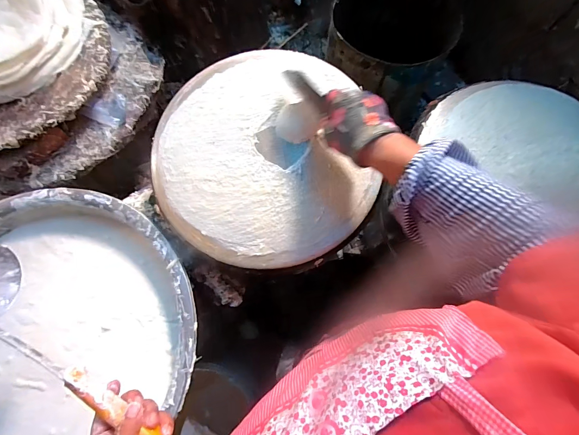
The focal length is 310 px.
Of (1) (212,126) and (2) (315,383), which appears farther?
(1) (212,126)

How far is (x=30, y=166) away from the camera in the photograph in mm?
595

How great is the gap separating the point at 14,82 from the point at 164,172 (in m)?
0.33

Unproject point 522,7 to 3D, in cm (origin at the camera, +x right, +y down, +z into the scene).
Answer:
(62.3, -56.5, 82.7)

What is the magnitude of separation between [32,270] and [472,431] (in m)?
0.69

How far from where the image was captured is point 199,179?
49.4 cm

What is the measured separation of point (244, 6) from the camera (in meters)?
0.78

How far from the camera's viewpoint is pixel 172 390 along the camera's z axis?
0.48 m

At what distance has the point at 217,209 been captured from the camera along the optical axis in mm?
486

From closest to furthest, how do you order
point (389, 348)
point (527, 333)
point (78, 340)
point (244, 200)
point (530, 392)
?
point (530, 392)
point (527, 333)
point (389, 348)
point (244, 200)
point (78, 340)

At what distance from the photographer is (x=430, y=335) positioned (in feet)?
0.78

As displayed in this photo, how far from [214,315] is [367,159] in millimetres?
579

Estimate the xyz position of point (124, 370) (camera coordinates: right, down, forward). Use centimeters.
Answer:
(-28.8, 26.4, 54.5)

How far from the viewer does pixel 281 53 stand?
0.55 metres

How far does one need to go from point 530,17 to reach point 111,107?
3.526ft

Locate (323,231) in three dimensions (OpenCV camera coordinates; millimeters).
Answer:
(52, 21, 480)

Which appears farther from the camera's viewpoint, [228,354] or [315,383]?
[228,354]

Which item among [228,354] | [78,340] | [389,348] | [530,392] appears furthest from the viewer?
[228,354]

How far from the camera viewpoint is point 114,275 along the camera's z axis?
1.896 ft

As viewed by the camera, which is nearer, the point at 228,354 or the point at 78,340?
the point at 78,340

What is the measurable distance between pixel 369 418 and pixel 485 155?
0.46 metres

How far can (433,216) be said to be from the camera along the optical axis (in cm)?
34.7

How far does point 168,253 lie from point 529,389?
48.4 centimetres
